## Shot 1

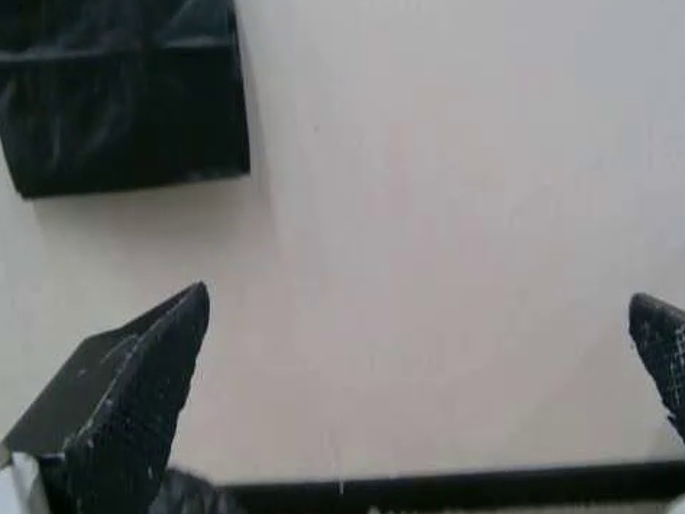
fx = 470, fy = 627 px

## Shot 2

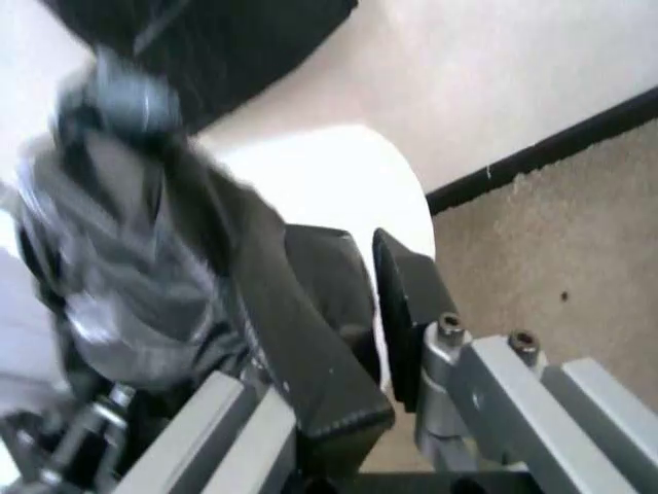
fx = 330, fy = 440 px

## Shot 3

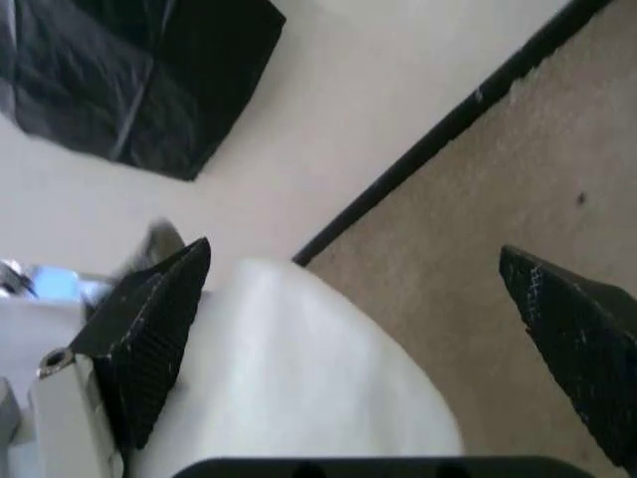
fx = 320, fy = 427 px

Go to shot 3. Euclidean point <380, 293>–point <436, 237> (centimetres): 16
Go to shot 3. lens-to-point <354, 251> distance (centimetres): 80
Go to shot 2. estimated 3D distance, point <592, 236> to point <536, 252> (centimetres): 8
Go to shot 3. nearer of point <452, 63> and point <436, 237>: point <452, 63>
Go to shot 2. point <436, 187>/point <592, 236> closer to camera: point <592, 236>
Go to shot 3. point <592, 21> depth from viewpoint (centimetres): 49
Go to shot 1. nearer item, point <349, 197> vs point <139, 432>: point <139, 432>
